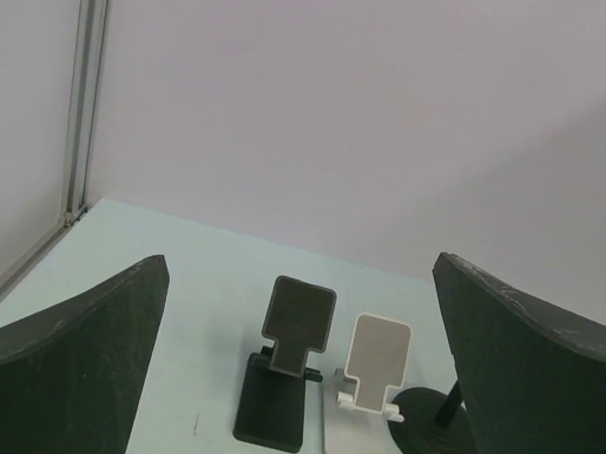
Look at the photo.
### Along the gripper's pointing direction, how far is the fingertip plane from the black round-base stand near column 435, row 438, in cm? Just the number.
3.2

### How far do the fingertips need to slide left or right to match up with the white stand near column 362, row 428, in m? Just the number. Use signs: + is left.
-0.062

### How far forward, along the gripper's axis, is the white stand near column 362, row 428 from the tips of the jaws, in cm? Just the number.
4.1

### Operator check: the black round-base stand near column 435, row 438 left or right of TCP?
right

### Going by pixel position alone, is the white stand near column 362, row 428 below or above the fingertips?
below

